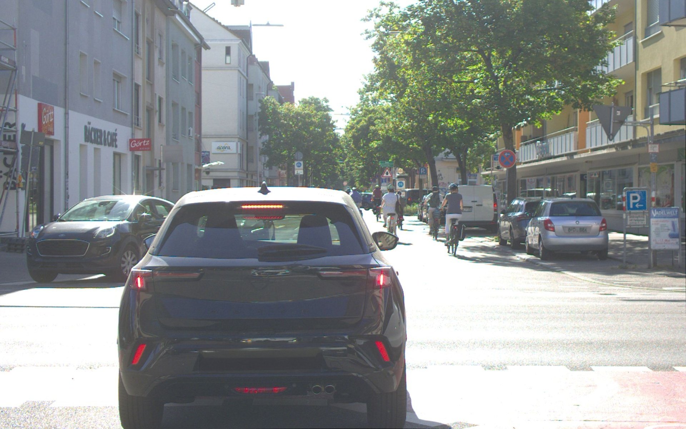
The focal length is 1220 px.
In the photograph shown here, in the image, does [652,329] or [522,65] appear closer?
[652,329]

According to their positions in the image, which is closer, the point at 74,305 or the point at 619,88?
the point at 74,305

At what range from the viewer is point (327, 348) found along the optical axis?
701 cm

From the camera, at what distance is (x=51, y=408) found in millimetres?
8722

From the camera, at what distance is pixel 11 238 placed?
30.5 metres

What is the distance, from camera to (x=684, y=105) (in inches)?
1326

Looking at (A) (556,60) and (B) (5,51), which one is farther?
(A) (556,60)

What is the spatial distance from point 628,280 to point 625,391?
1371cm

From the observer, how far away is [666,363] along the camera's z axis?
10.9 meters

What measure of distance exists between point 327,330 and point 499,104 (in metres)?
32.9

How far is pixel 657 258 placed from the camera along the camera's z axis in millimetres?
29516

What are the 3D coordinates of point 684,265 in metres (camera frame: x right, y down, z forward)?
(7.43, 1.18, 26.47)

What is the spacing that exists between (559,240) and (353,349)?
22.8 meters

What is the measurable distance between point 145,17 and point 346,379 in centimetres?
4140

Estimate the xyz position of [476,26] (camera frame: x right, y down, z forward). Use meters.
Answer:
(4.12, -5.52, 37.01)

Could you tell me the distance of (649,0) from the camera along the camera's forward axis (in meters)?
43.1

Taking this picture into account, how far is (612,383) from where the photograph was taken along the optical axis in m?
9.84

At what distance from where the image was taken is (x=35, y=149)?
100.0 feet

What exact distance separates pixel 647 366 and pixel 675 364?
0.35 metres

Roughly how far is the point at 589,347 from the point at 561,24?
2627 centimetres

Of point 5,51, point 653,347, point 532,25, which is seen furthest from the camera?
point 532,25

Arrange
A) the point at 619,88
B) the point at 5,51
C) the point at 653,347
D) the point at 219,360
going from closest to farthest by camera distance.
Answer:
the point at 219,360 → the point at 653,347 → the point at 5,51 → the point at 619,88

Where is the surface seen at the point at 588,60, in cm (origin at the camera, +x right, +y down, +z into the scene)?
(758, -456, 3750)
